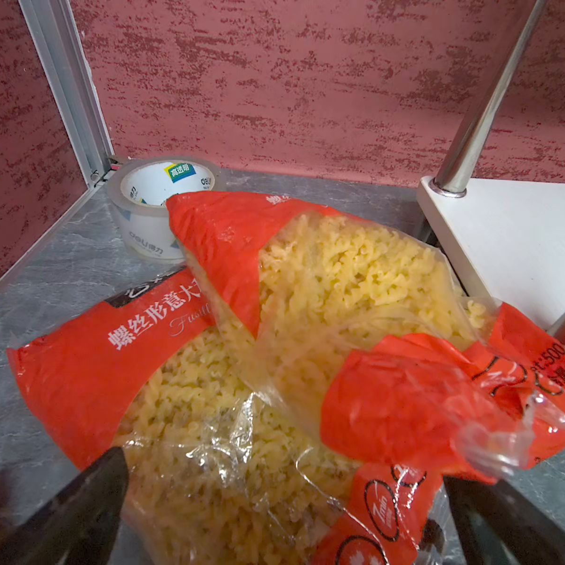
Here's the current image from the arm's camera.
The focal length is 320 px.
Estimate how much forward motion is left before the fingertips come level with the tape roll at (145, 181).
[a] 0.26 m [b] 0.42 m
a
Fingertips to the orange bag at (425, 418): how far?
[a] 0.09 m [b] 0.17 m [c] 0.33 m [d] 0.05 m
d
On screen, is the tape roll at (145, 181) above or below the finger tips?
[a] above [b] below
a
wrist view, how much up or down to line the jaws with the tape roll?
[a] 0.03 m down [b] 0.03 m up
b
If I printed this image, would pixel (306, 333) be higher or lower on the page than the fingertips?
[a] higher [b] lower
a
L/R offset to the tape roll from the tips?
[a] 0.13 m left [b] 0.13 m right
a
